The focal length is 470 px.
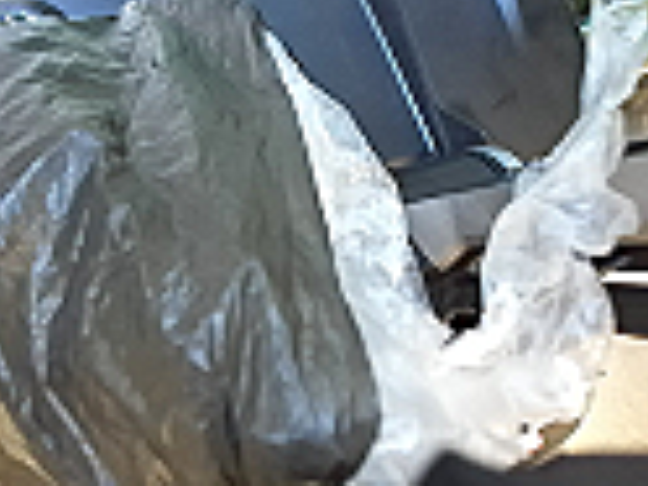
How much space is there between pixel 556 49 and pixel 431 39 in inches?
6.31

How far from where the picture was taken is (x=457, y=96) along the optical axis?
1.640ft

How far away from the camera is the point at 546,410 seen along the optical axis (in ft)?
0.49

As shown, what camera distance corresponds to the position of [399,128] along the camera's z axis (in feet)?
1.65

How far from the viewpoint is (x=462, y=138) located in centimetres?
49.2

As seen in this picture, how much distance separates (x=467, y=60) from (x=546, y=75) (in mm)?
100

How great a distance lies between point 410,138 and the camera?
1.657 feet

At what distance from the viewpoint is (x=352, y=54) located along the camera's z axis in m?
0.50

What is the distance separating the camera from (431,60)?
1.631ft

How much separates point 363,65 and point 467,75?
0.11 metres

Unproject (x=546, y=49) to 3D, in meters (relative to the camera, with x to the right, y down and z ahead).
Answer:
(0.248, -0.217, 0.547)

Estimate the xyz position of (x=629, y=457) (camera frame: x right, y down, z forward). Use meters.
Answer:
(0.048, 0.034, 0.078)

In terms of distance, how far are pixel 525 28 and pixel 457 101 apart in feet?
0.43

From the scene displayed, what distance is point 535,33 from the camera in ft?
1.78
